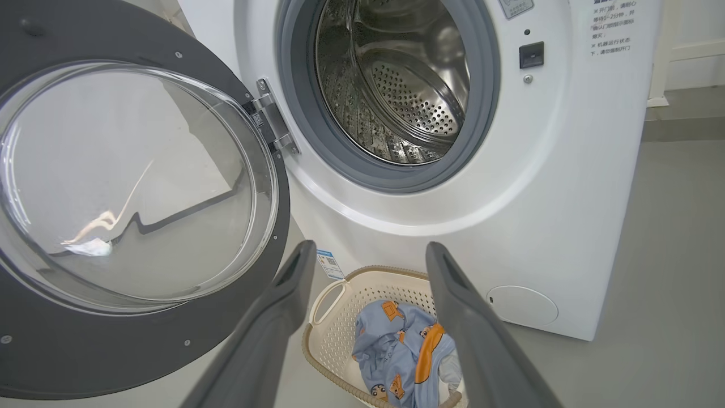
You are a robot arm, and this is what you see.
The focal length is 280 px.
Q: What's the camera's distance to point (x=166, y=344)? Use a full sentence.
A: From where the picture was taken, point (x=166, y=344) is about 0.306 m away.
Q: Judging from the image, how far is point (x=475, y=110) from point (x=581, y=77)? Use a full sentence.
A: Point (x=581, y=77) lies at a distance from point (x=475, y=110) of about 0.100 m.
Q: Give me the range from the camera to point (x=441, y=123). Use a full sentence.
A: Seen from the camera, point (x=441, y=123) lies at a depth of 0.655 m.
